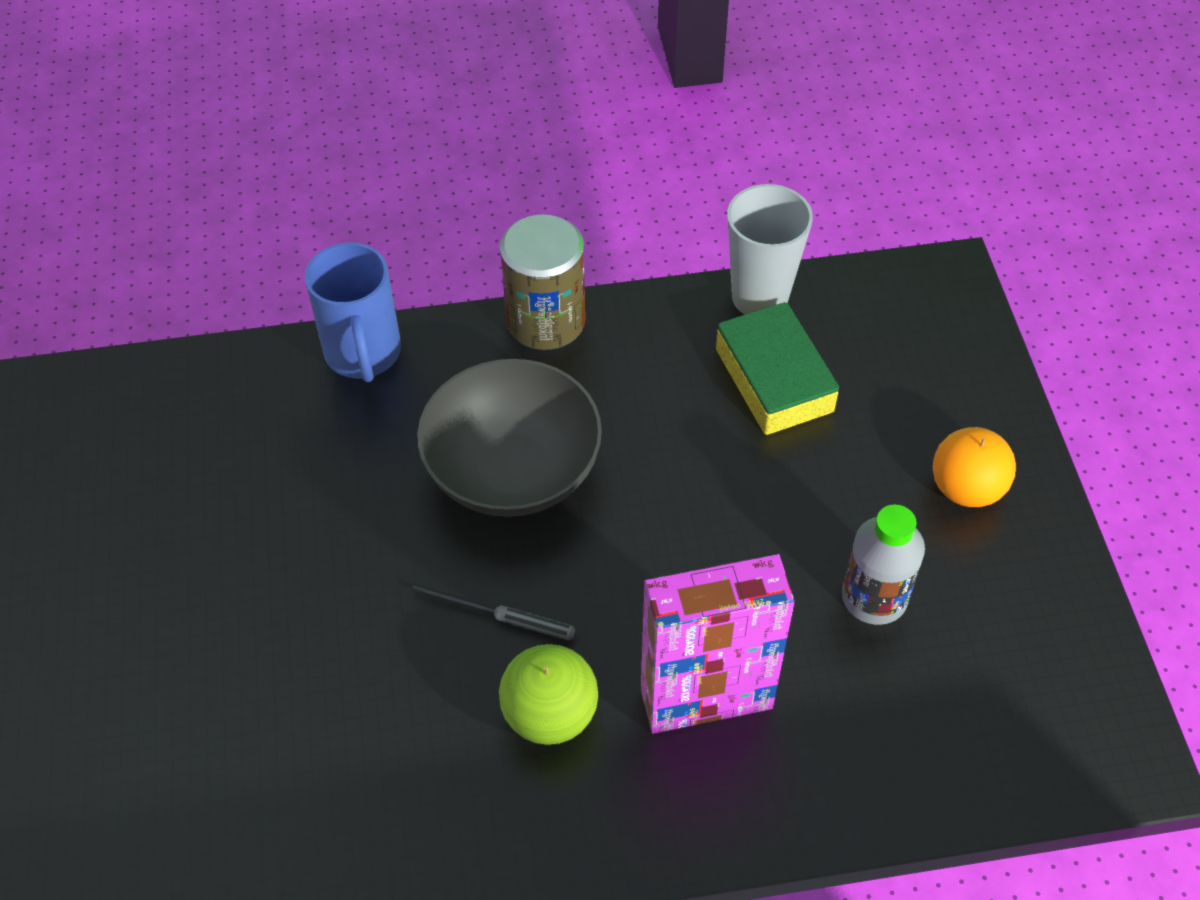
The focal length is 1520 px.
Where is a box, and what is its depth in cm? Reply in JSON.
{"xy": [714, 642], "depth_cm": 108.7}
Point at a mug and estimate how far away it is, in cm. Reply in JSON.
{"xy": [356, 324], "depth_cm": 131.5}
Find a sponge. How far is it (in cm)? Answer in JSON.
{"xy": [776, 368], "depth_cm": 135.2}
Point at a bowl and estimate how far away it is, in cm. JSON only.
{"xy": [509, 437], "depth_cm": 135.2}
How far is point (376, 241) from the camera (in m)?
2.388
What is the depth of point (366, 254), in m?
1.355
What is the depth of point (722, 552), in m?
1.288
